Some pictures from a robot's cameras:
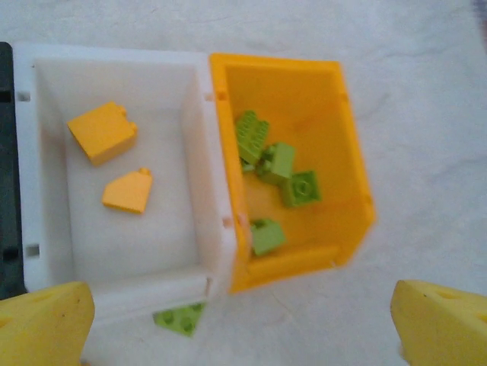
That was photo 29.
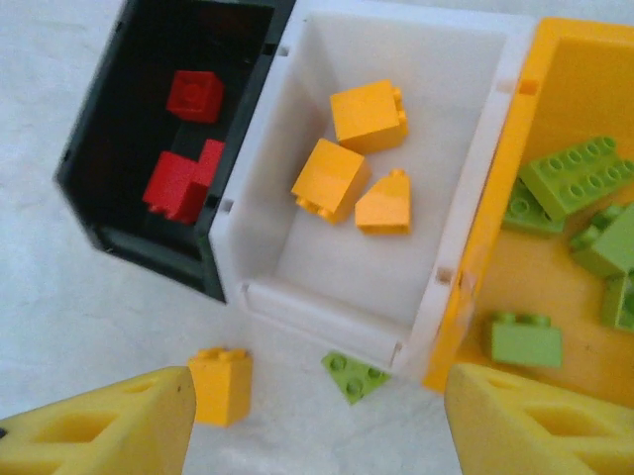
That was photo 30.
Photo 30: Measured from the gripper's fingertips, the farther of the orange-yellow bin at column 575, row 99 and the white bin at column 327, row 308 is the orange-yellow bin.
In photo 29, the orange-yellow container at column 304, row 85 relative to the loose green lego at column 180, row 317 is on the right.
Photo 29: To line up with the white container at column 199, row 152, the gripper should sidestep left.
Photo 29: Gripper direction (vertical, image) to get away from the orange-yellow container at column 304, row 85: down.
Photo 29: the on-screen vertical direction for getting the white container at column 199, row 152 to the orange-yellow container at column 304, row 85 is up
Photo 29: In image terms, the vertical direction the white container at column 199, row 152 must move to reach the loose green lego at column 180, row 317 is down.
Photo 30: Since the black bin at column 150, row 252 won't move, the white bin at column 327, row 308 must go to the left in the image to meet it.
